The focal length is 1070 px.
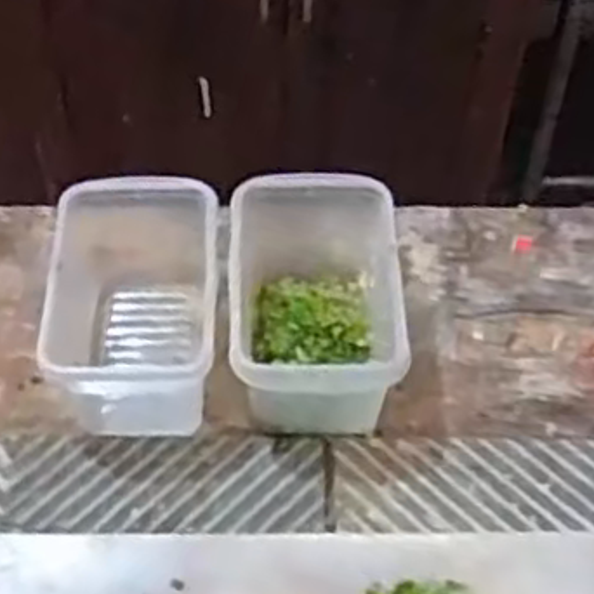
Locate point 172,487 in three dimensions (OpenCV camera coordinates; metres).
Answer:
(-0.078, 0.118, 0.680)

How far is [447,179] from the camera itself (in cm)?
156.4

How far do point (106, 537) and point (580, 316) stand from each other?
0.36m

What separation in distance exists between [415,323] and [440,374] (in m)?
0.04

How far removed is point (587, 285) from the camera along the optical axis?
0.79 meters

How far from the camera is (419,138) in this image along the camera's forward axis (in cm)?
152.6

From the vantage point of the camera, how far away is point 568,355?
0.75 metres

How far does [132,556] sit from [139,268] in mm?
224

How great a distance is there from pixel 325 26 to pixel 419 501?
88.3cm

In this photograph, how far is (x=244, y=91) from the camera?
4.999 ft

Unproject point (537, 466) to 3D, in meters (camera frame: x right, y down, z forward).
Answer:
(0.149, 0.104, 0.694)

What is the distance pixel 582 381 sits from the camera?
2.420ft

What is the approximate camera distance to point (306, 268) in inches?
30.59

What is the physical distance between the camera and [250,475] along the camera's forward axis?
0.69m

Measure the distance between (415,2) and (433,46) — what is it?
71 millimetres

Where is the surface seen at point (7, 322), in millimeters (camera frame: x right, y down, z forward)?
(-207, 18, 761)

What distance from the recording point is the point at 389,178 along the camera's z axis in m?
1.55
